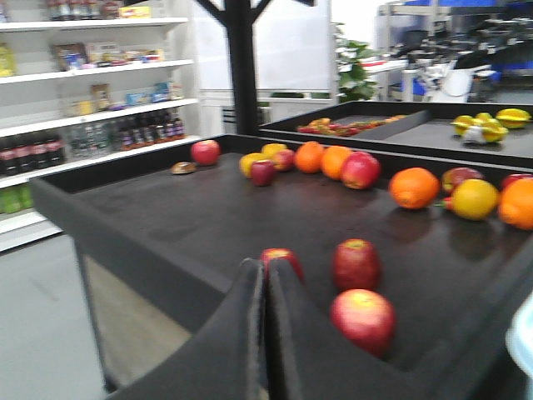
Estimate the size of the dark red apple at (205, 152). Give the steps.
Actual size ≈ 9.9 cm
Endpoints: (191, 152), (220, 152)
Apparent size = 220 - 191 = 29 px
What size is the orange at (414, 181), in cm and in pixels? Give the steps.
Actual size ≈ 8.9 cm
Endpoints: (414, 167), (414, 208)
Apparent size = 208 - 167 = 41 px
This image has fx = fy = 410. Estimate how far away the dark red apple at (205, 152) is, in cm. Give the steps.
Depth = focal length * actual size / apparent size = 410 * 9.9 / 29 = 140.0 cm
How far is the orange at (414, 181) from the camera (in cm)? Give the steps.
Depth = focal length * actual size / apparent size = 410 * 8.9 / 41 = 89.0 cm
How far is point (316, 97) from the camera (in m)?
2.193
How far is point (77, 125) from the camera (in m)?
2.924
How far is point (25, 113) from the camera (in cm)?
278.6
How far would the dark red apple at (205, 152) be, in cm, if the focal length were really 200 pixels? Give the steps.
Depth = focal length * actual size / apparent size = 200 * 9.9 / 29 = 68.3 cm
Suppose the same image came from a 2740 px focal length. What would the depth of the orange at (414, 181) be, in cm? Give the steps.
Depth = focal length * actual size / apparent size = 2740 * 8.9 / 41 = 594.8 cm
